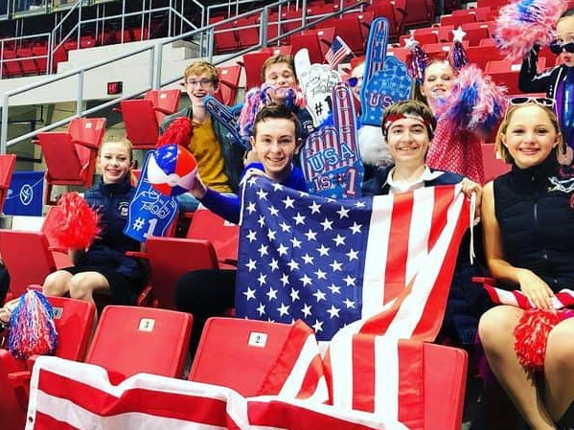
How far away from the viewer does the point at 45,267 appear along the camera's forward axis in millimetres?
3629

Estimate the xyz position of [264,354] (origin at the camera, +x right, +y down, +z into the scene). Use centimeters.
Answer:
(-7, 40, 231)

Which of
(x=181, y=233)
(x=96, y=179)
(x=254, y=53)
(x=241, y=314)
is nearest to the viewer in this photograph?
(x=241, y=314)

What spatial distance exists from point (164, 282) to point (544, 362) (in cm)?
173

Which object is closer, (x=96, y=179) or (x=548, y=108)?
(x=548, y=108)

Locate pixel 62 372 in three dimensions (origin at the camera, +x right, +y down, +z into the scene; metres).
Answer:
(-0.66, 0.46, 2.35)

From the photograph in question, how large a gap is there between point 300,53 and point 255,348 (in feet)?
4.81

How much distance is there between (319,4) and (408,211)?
8611 mm

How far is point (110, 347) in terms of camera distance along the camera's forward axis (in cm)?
263

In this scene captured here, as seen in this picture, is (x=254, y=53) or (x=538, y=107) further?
(x=254, y=53)

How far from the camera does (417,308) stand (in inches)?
91.0

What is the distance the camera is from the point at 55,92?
10110mm

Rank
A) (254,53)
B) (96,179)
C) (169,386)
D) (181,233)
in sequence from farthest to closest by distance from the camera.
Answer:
(254,53) → (96,179) → (181,233) → (169,386)

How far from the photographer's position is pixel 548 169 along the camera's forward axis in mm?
2376

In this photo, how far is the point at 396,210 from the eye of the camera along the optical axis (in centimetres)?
244

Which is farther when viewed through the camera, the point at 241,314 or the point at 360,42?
the point at 360,42

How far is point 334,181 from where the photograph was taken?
277 centimetres

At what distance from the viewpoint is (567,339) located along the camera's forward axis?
2.05 meters

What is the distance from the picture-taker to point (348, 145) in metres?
2.81

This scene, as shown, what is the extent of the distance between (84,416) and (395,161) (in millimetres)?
1270

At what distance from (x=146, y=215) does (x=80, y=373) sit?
3.31ft

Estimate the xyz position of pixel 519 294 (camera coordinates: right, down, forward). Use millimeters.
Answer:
(641, 220, 2244)

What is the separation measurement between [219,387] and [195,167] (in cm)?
107
